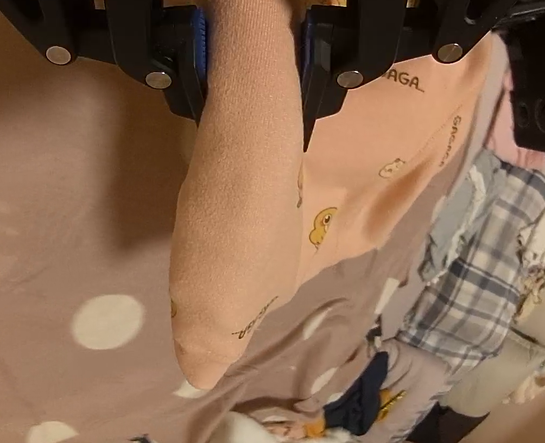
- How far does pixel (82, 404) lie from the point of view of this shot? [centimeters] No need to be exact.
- Approx. 26cm
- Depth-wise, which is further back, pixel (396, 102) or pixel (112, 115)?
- Pixel (112, 115)
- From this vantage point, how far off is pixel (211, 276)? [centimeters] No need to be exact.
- Approx. 11cm
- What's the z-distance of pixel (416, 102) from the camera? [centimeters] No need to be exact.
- Approx. 14cm
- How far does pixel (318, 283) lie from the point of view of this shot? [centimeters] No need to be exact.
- Approx. 42cm
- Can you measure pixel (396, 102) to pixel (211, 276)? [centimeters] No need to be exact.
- Approx. 10cm
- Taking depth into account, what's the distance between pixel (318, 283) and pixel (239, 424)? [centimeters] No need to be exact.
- Approx. 25cm
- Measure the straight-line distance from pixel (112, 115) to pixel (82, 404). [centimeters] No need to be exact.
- Approx. 28cm
